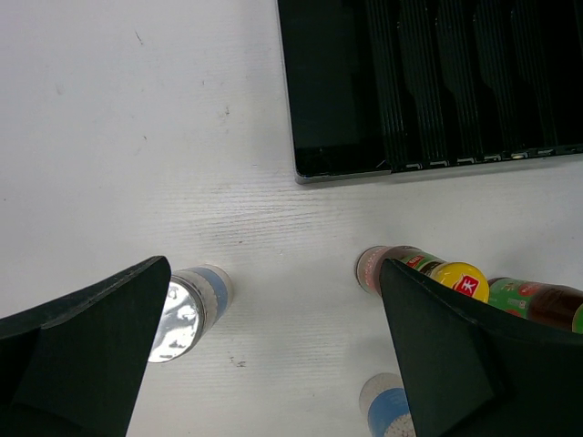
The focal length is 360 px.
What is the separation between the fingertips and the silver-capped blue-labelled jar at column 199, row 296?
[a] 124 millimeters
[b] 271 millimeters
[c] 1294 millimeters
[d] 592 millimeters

a

